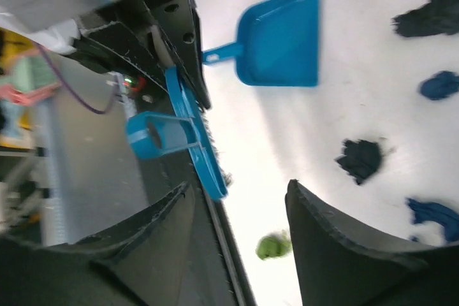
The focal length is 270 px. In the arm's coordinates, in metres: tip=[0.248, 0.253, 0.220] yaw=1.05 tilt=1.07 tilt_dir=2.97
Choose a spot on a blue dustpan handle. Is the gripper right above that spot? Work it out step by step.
Blue dustpan handle: pixel (231, 50)
Going straight down, the gripper lands at: (334, 182)
Gap right in the image ≈ -0.137 m
Gap up in the image ≈ 0.193 m
Image right, in the arm's axes = (cos(yaw), sin(yaw)) = (cos(1.05), sin(1.05)) = (0.498, 0.867)
Image up, in the arm's axes = (-sin(yaw), cos(yaw)) = (-0.867, 0.498)
Move = gap right × image right + gap up × image up = -0.137 × (0.498, 0.867) + 0.193 × (-0.867, 0.498) = (-0.236, -0.023) m
Goal = tip + move = (0.248, 0.253) + (-0.236, -0.023) = (0.012, 0.230) m
Distance to move = √((-0.236)² + (-0.023)²) = 0.237 m
Lined up (within 0.02 m)? 0.237 ≥ 0.02, so no
